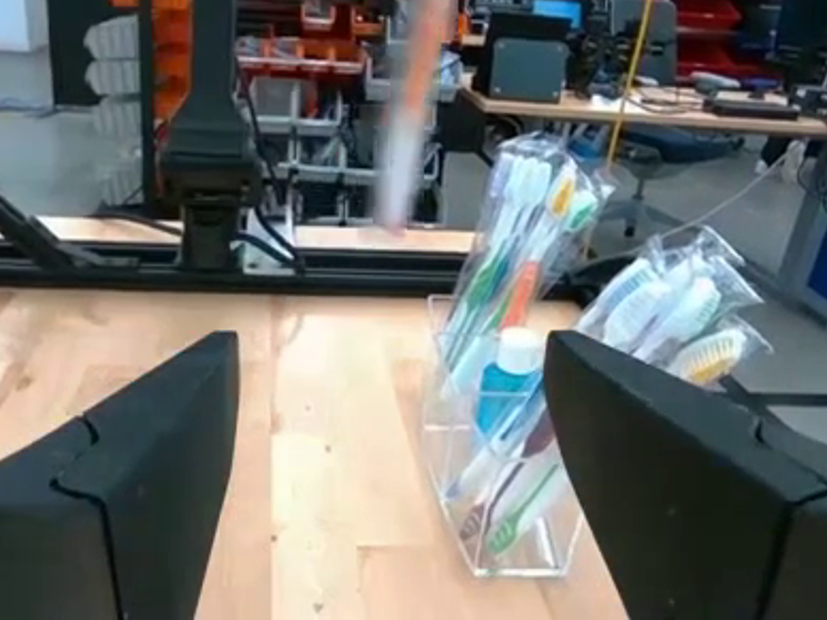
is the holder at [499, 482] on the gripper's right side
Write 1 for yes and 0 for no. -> 1
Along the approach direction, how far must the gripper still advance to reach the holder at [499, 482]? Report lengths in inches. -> 7.7 in
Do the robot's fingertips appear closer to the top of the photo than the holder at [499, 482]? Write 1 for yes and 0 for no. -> 1
